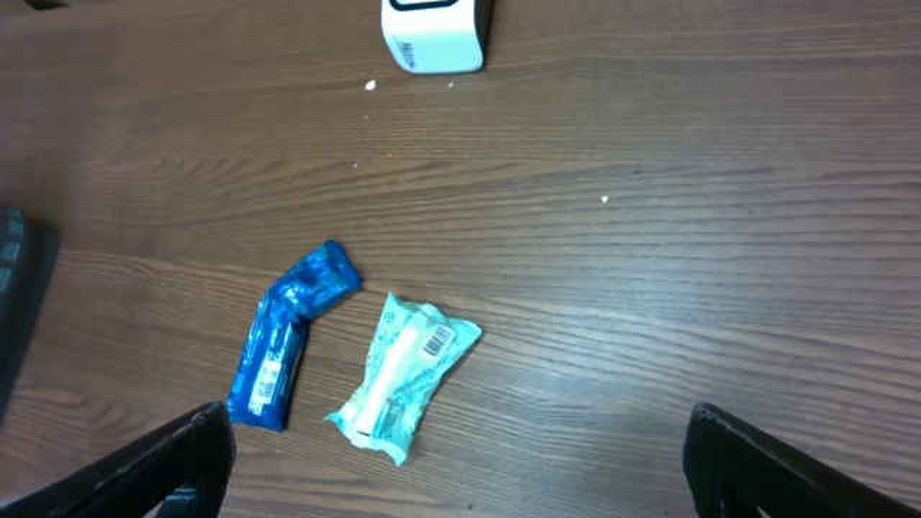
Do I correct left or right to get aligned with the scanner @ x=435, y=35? Left.
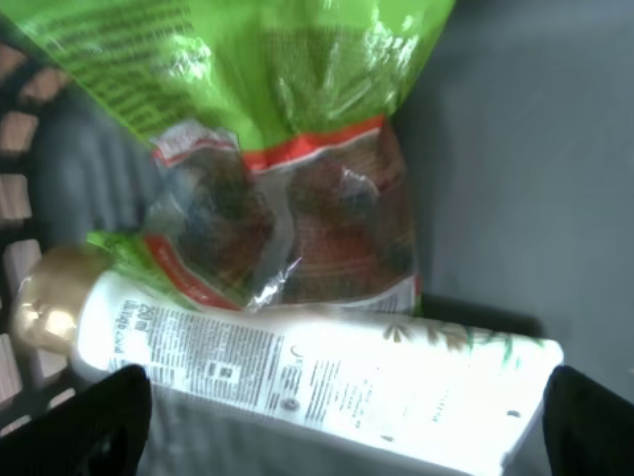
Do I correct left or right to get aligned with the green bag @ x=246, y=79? Left.
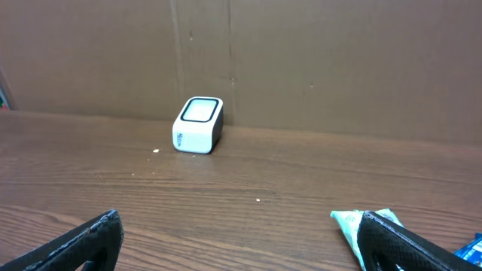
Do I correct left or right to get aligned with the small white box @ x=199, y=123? Left.
